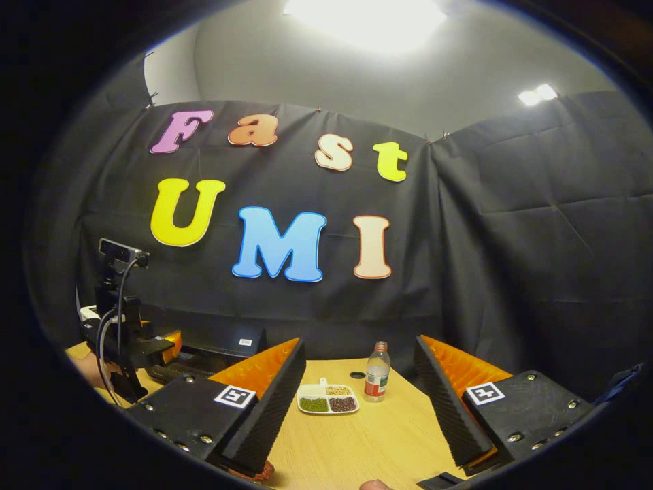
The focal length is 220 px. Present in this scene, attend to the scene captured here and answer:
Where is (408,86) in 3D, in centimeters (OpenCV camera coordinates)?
(49.4, -122.7, 103.0)

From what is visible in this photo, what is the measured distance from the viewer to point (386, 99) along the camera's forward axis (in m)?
1.130

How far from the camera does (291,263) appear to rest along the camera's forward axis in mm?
761

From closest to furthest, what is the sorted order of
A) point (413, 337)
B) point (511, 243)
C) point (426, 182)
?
point (511, 243) → point (413, 337) → point (426, 182)

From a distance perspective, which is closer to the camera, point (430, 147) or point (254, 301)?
point (254, 301)

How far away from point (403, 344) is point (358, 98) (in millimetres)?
1599

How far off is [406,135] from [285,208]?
86.4 centimetres

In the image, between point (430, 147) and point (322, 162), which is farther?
point (430, 147)

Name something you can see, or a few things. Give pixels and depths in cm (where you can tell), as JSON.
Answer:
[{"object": "wooden table", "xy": [383, 442]}, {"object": "dish", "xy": [327, 402], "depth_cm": 40.0}, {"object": "oven", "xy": [223, 343], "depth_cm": 41.7}, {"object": "bottle", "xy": [377, 372], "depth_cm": 41.9}]

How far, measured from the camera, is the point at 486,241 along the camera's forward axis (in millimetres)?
728

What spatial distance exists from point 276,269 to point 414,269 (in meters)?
0.557

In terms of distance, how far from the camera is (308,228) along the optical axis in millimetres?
798

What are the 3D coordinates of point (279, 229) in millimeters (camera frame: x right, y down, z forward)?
(-169, -65, 777)

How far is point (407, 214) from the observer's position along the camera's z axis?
2.971 feet

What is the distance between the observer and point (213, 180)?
75.0 cm

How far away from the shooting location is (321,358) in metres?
0.703

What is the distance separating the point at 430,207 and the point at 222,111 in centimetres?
117.7

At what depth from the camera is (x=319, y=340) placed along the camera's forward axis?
72.0cm
